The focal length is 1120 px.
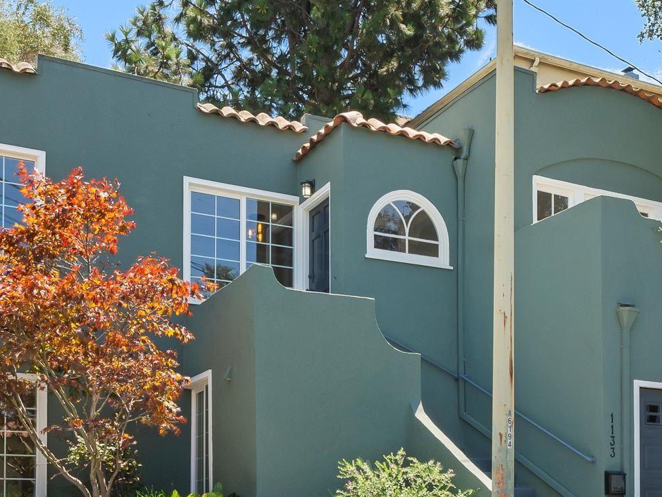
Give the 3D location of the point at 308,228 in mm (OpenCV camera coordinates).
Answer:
(-322, -284, 15915)

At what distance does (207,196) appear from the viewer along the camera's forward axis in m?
15.5

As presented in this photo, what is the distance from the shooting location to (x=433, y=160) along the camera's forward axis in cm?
1573

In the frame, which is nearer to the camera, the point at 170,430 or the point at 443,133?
the point at 170,430

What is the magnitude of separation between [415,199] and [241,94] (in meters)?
11.8

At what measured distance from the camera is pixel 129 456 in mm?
13281

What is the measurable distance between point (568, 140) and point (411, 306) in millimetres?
3436

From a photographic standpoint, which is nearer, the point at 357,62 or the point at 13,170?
the point at 13,170

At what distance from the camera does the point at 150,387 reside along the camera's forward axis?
1159cm

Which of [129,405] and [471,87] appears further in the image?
[471,87]

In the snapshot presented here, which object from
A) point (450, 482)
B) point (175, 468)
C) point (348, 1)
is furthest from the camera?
point (348, 1)

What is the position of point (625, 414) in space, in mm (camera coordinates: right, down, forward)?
(3361, 1893, 12570)

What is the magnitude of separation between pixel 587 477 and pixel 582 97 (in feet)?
20.4

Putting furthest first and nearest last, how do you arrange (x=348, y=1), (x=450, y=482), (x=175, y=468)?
1. (x=348, y=1)
2. (x=175, y=468)
3. (x=450, y=482)

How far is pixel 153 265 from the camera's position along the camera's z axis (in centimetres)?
1180

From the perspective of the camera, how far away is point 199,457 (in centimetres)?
1382

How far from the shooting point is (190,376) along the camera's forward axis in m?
14.2

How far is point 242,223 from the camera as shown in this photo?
1567 centimetres

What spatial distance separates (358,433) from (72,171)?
450cm

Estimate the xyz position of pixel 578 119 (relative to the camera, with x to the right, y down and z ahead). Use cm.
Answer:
(358, -186, 1621)

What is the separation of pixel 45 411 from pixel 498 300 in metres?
6.65

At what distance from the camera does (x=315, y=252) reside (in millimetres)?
15759

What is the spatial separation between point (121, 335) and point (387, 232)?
193 inches
